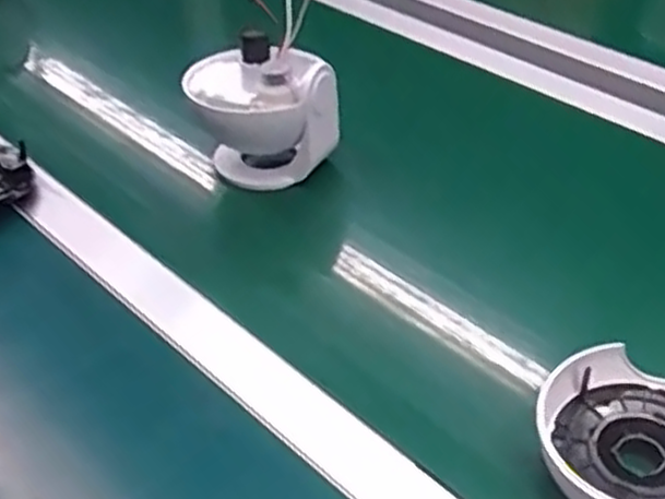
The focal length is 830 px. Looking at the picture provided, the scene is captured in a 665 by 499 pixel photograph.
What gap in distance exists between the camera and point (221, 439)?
454mm

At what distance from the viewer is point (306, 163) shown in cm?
67.7

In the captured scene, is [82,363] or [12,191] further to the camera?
[12,191]

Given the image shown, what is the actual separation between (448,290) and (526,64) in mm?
241

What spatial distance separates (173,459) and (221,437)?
0.093 ft

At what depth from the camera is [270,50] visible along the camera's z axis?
0.672 m

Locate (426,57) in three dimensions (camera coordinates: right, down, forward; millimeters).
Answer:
(87, -176, 773)

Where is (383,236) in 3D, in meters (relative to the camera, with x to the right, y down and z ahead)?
(0.050, -0.012, 0.808)

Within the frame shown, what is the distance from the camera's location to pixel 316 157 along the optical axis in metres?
0.678

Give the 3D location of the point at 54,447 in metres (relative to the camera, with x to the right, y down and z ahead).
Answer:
(-0.159, 0.114, 0.481)

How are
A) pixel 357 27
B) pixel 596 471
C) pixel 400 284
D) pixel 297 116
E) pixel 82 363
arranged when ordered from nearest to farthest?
pixel 596 471, pixel 82 363, pixel 400 284, pixel 297 116, pixel 357 27

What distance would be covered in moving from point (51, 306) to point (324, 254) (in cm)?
27.2

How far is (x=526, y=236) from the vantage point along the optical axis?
2.879 feet

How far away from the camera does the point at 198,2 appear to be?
124.0 centimetres

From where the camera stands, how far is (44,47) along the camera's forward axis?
3.855 feet

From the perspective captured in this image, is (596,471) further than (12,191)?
No

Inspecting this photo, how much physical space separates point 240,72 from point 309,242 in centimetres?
16.7

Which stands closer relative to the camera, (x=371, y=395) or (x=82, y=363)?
(x=82, y=363)

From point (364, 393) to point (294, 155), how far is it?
0.227 metres

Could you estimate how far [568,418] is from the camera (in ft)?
1.519

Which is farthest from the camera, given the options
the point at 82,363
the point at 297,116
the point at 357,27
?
the point at 357,27

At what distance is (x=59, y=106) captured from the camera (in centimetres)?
86.2

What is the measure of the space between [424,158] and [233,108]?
0.230 meters
